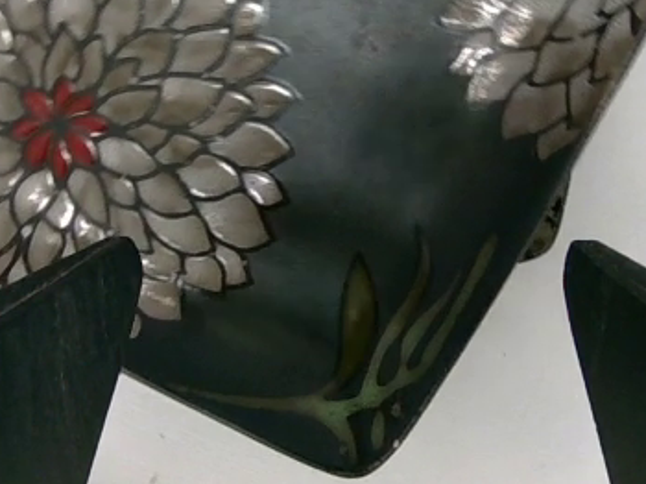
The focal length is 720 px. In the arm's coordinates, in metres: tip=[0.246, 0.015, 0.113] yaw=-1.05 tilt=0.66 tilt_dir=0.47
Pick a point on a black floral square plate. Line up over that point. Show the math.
Black floral square plate: at (294, 15)
Spot straight below the gripper: (351, 175)
Gap right in the image ≈ -0.017 m
Gap up in the image ≈ 0.047 m
Image right, in the arm's axes = (cos(yaw), sin(yaw)) = (cos(-1.05), sin(-1.05)) = (0.498, -0.867)
Image up, in the arm's axes = (-sin(yaw), cos(yaw)) = (0.867, 0.498)
Move = gap right · image right + gap up · image up = -0.017 · (0.498, -0.867) + 0.047 · (0.867, 0.498) = (0.032, 0.038) m
Goal = tip + move = (0.246, 0.015) + (0.032, 0.038) = (0.278, 0.053) m
Length of the move = √(0.032² + 0.038²) = 0.050 m
Already lined up (within 0.02 m)? 0.050 ≥ 0.02, so no
